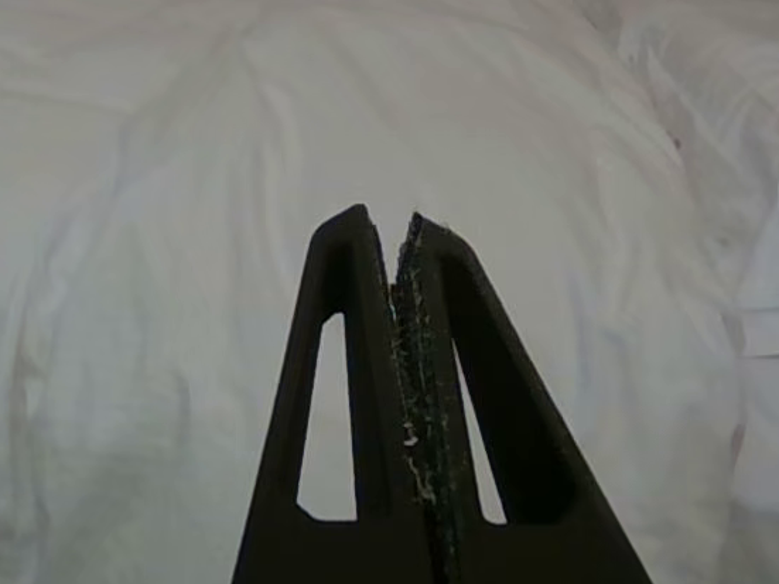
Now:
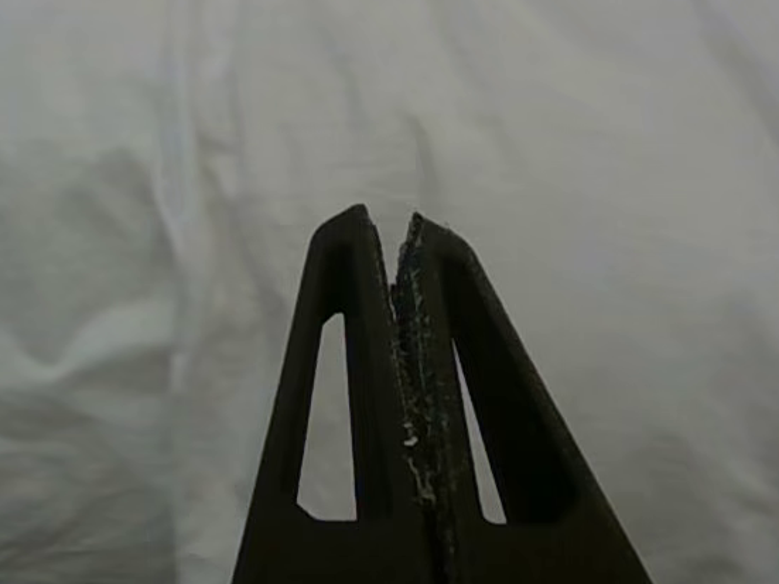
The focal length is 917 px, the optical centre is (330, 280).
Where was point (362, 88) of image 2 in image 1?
[153, 344]
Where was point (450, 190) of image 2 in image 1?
[196, 446]
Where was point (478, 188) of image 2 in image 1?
[221, 447]
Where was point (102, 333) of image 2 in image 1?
out of view
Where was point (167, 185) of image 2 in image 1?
out of view
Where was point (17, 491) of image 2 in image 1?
out of view
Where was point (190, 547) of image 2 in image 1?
out of view
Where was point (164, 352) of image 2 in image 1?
out of view
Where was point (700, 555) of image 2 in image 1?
out of view
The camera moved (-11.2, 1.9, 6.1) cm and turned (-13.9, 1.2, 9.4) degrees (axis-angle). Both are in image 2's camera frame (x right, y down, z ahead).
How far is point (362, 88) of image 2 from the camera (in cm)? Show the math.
Same point in image 1: (153, 344)
Lens distortion: small
Without the rotation = (153, 344) rotated by (13.9, -1.2, -9.4) degrees = (126, 151)
Shift in x = 126 - 362 = -236 px
Pixels from centre = 126 - 330 = -204 px
Depth = (focal length · move right - pixels from centre · move ahead) / shift = (917 · (-11.2) - (-204) · 6.1) / (-236) = (-10270.4 - (-1244.4)) / (-236) = -9026 / (-236) = 38.2 cm
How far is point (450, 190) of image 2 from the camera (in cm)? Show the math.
Same point in image 1: (196, 446)
Lens distortion: small
Without the rotation = (196, 446) rotated by (13.9, -1.2, -9.4) degrees = (189, 244)
Shift in x = 189 - 450 = -261 px
Pixels from centre = 189 - 330 = -141 px
Depth = (focal length · move right - pixels from centre · move ahead) / shift = (917 · (-11.2) - (-141) · 6.1) / (-261) = (-10270.4 - (-860.1)) / (-261) = -9410.3 / (-261) = 36.1 cm
